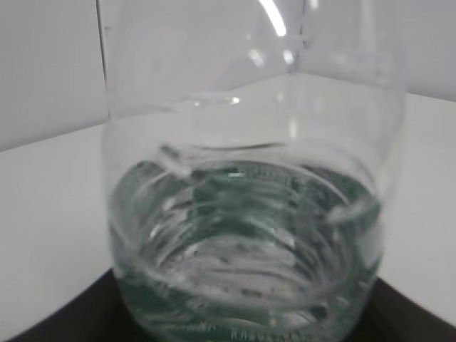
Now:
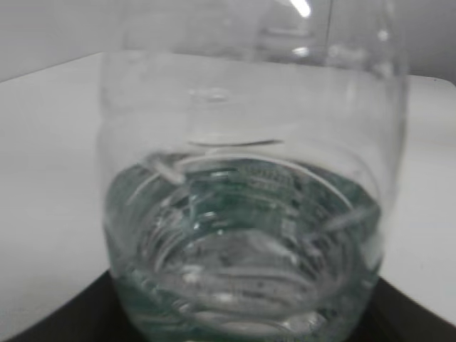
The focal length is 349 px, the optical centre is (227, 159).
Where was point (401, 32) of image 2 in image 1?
out of view
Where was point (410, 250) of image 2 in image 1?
out of view
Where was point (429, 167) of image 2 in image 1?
out of view
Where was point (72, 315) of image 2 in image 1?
on the gripper
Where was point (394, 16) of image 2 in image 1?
out of view
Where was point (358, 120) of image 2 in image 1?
out of view
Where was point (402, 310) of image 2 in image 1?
on the gripper
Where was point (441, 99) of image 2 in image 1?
out of view
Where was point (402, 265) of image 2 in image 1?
out of view
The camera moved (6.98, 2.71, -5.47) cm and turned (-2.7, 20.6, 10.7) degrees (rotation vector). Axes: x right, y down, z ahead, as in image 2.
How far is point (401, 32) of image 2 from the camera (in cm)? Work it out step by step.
Match in image 1: out of view, so can't triangulate
Depth ~ 59.2 cm
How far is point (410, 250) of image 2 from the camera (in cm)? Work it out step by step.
Match in image 1: out of view, so can't triangulate
Depth ~ 20.6 cm
